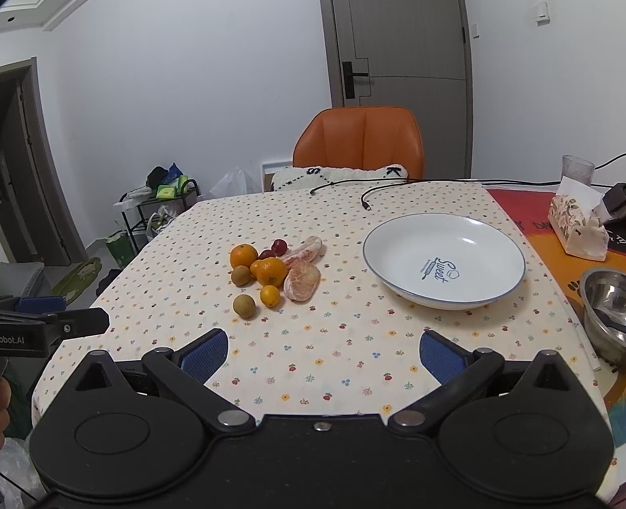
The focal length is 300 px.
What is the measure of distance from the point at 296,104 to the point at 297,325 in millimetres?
1708

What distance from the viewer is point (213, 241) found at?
53.1cm

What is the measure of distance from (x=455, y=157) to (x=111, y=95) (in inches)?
100.77

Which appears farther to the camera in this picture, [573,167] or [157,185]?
[157,185]

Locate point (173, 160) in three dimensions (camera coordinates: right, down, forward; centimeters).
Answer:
(-102.1, -68.8, 194.8)

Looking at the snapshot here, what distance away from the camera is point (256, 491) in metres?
0.04

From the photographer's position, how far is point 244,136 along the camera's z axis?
1.83 meters

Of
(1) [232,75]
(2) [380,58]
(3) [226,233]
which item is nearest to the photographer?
(3) [226,233]

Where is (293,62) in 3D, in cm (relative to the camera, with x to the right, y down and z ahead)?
(-12.9, -116.8, 155.4)

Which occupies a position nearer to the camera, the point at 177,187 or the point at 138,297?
the point at 138,297

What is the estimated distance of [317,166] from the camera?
1042 mm

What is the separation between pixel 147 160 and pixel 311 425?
7.879 ft

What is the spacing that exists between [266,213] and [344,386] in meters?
0.43

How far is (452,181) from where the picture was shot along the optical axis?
64.8cm

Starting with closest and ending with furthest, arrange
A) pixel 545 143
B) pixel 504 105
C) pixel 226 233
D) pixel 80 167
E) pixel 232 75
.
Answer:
pixel 226 233 < pixel 545 143 < pixel 504 105 < pixel 232 75 < pixel 80 167

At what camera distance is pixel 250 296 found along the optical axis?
0.38m

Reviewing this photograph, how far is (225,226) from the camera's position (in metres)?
0.58

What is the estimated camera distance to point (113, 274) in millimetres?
1815

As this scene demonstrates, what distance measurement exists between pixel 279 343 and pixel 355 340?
0.08 m

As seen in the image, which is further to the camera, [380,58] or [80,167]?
[80,167]

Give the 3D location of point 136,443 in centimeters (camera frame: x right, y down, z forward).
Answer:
(-3.4, 3.6, 4.2)

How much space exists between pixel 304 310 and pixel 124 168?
7.775 feet

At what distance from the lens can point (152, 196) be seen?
6.266 feet
